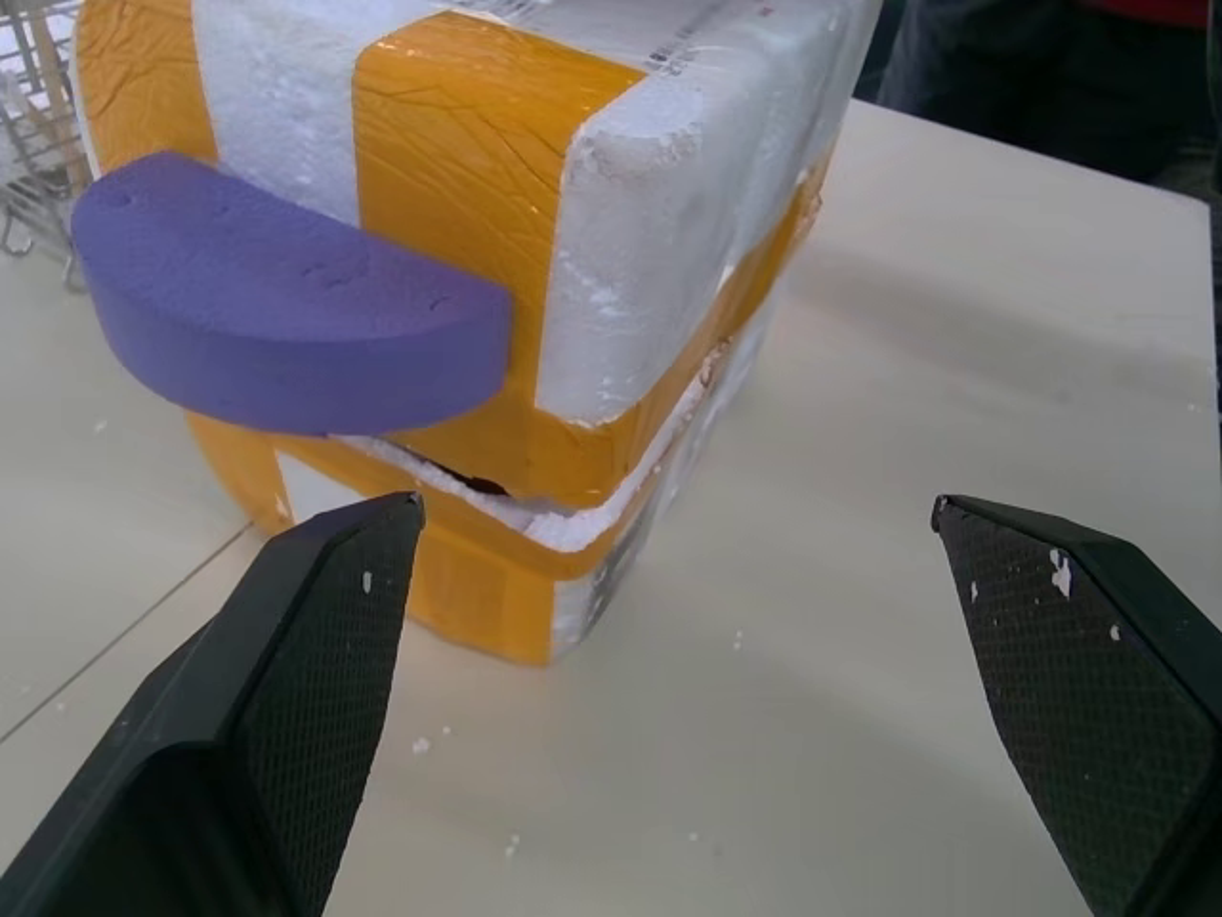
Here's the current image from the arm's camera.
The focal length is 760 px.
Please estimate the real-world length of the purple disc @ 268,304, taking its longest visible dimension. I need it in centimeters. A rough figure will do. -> about 8 cm
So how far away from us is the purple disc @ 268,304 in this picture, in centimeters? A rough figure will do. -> about 13 cm
